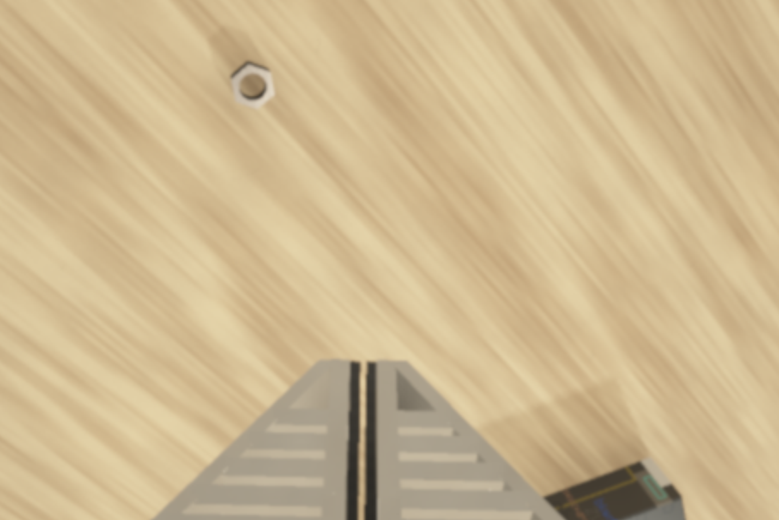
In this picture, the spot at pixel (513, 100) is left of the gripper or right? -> right
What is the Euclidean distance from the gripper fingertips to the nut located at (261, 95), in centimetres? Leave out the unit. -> 17.6
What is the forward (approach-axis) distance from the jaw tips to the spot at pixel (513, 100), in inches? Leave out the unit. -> 7.2
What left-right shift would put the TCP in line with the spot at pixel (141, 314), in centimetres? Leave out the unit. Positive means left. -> 7.9
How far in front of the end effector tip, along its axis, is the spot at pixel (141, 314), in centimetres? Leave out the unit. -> 13.4
